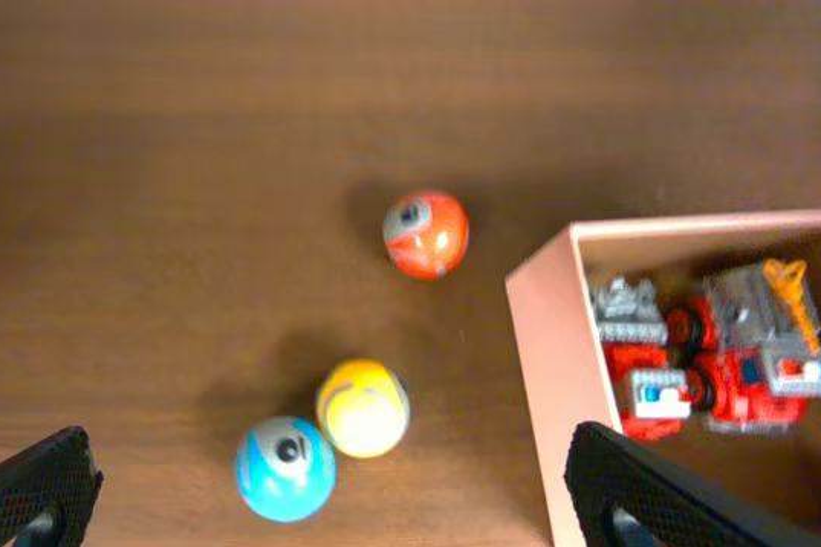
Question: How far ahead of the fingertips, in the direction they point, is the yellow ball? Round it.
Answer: Roughly 6 inches.

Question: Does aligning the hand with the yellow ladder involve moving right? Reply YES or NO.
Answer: YES.

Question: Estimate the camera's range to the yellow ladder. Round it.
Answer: Roughly 12 inches.

